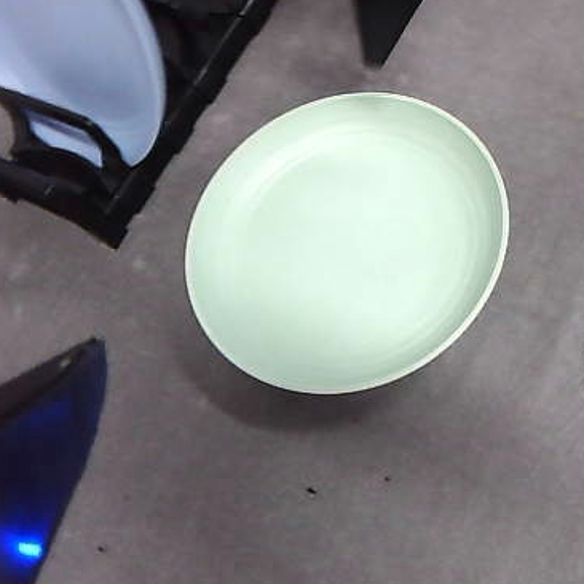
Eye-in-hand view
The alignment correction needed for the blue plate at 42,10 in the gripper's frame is 0.206 m to the left and 0.027 m up.
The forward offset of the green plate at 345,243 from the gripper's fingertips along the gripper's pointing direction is 0.303 m.
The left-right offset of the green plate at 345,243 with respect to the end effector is 0.002 m to the left.
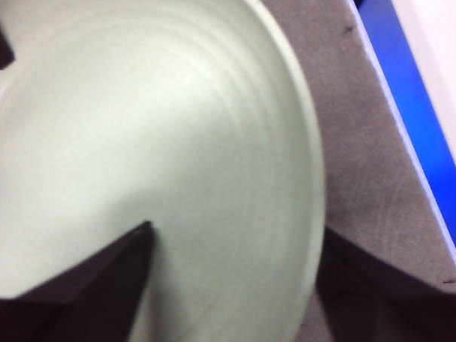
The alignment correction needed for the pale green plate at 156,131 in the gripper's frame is 0.029 m to the left and 0.035 m up.
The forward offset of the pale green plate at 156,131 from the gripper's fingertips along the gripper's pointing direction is 0.017 m.
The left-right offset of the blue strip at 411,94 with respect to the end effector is 0.148 m to the right.
